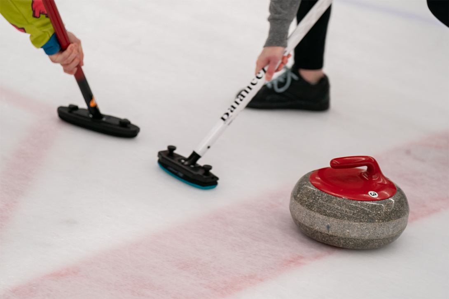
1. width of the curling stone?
0.27 m
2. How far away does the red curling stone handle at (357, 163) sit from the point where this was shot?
1.59 m
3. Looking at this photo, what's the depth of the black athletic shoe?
2.45 m
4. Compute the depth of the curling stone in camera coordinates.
1.56 m
